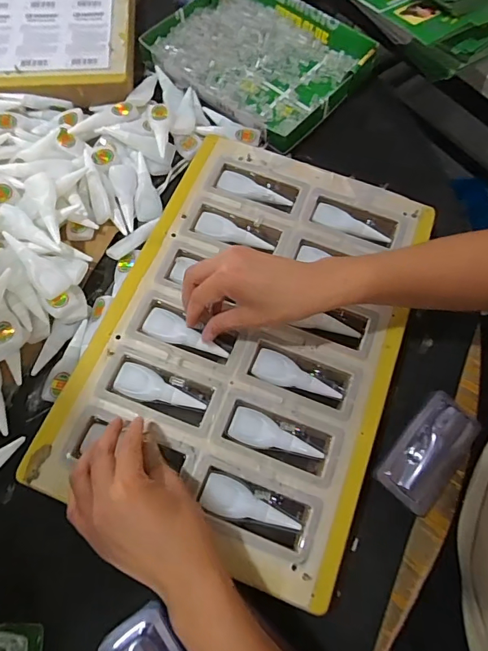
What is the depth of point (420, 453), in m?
0.41
